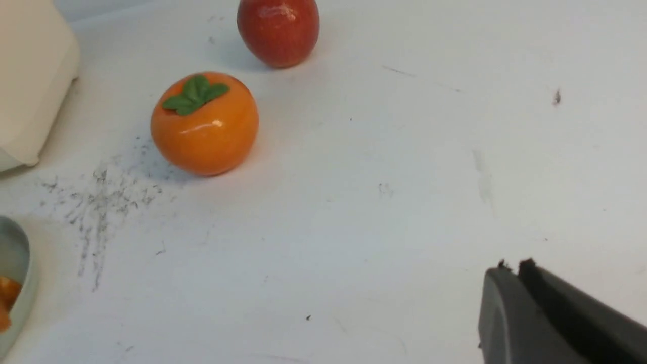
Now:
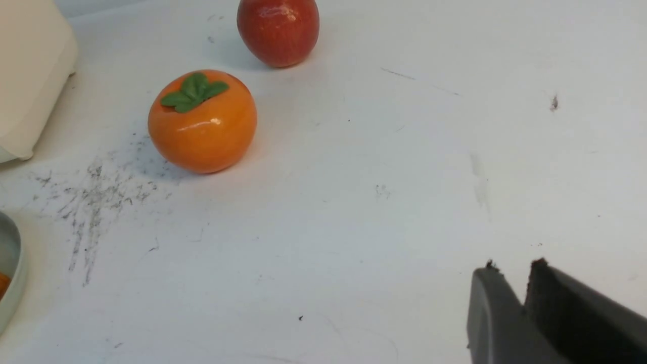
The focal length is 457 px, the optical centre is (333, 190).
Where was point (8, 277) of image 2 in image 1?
[19, 283]
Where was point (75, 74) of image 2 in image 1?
[78, 79]
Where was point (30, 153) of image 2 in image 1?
[36, 160]
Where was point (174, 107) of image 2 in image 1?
[175, 110]
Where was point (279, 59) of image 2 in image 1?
[280, 59]
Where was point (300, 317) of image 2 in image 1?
[307, 317]
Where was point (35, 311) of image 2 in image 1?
[46, 316]
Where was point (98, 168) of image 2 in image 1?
[103, 172]
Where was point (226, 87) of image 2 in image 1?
[227, 89]
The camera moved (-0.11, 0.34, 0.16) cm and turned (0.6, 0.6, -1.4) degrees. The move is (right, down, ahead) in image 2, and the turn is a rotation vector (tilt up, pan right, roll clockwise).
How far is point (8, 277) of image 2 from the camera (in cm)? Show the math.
Same point in image 1: (19, 283)
Lens distortion: small
Corrected for the turn = (19, 283) rotated by (-0.6, -0.6, 1.4) degrees = (9, 281)
Parallax in y = 281 - 277 = 4 px, too small to triangulate
Estimated depth ≈ 31.0 cm
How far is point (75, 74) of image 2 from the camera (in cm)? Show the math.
Same point in image 1: (78, 79)
Lens distortion: small
Corrected for the turn = (78, 79) rotated by (-0.6, -0.6, 1.4) degrees = (75, 77)
Parallax in y = 77 - 74 = 3 px, too small to triangulate
Estimated depth ≈ 54.9 cm
